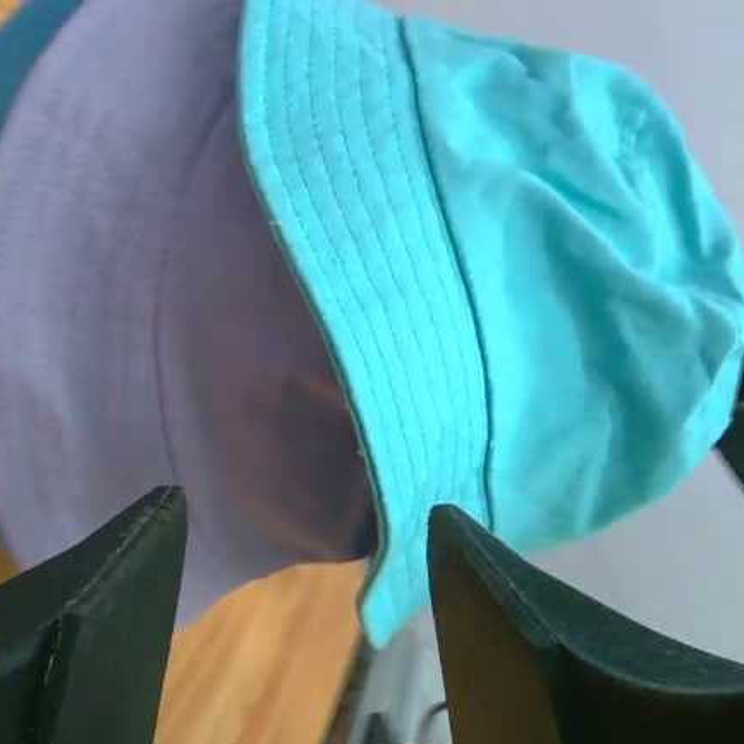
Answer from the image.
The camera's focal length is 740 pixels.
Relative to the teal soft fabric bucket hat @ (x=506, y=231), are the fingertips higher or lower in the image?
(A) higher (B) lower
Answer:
B
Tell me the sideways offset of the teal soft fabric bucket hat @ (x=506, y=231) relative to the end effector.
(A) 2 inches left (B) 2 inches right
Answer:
B
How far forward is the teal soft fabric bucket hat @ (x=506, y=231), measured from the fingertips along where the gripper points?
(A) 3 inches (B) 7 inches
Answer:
A
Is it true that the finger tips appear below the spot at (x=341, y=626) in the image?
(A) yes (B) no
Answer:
B
